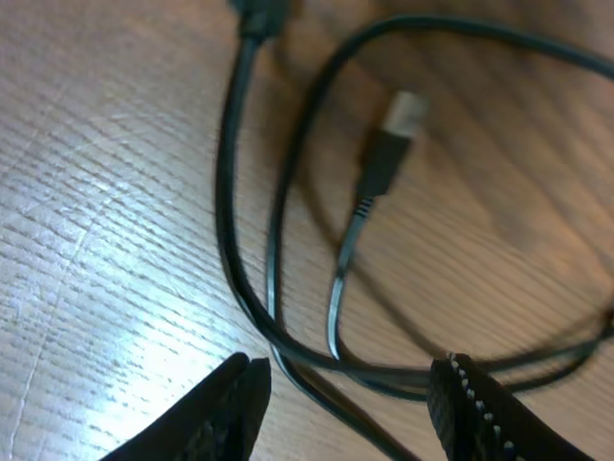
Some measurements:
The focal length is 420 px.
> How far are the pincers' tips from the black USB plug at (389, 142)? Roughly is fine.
That's about 8 cm.
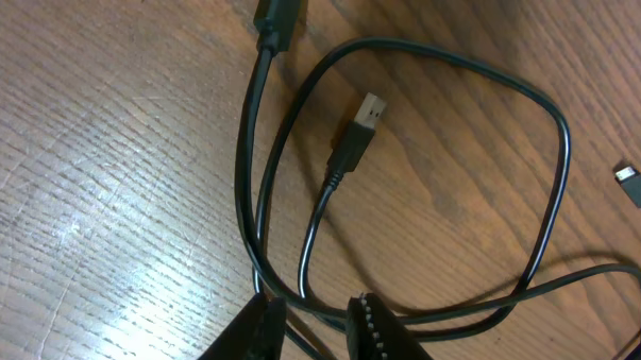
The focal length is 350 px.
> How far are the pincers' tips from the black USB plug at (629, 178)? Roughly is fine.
That's about 20 cm.
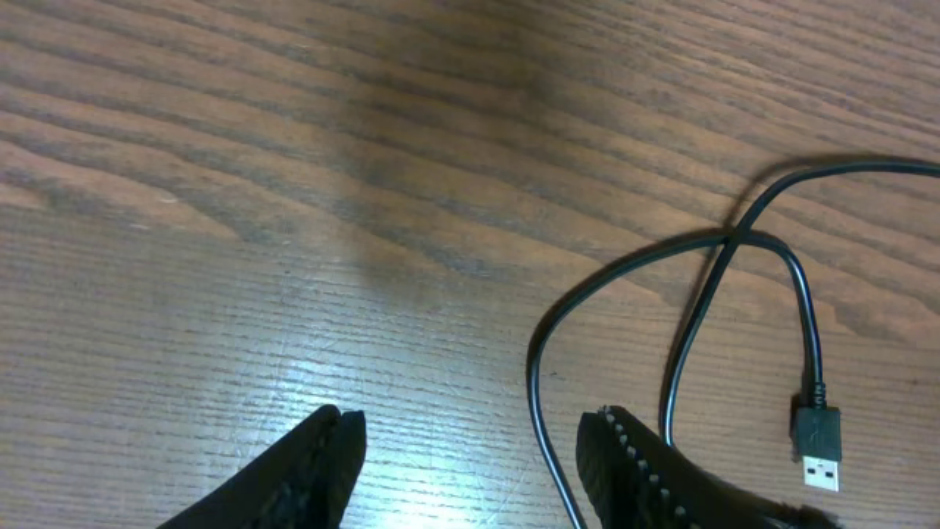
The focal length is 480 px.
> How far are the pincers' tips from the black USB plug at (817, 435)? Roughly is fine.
That's about 19 cm.
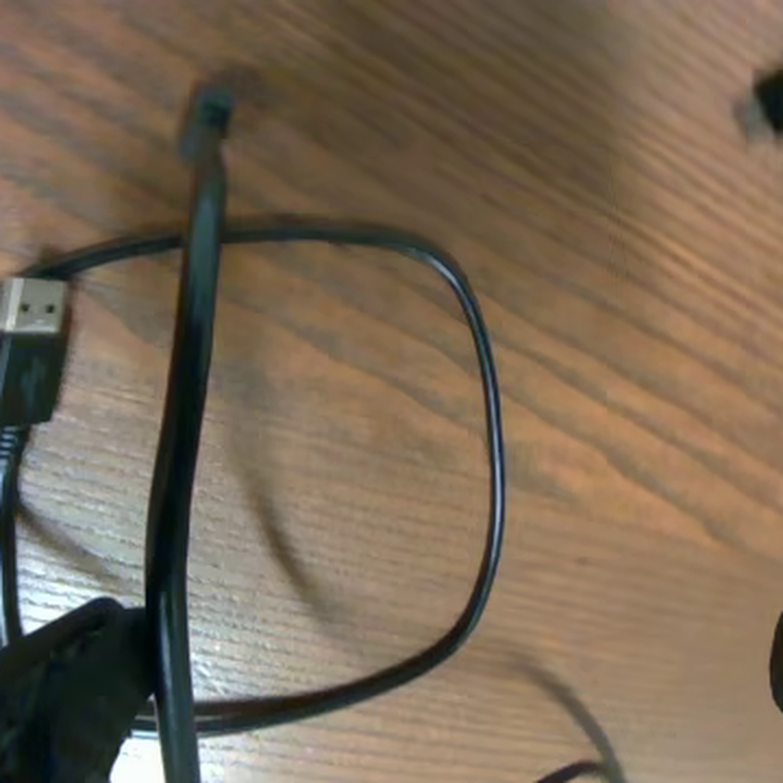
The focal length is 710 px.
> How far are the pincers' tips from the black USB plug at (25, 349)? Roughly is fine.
That's about 13 cm.
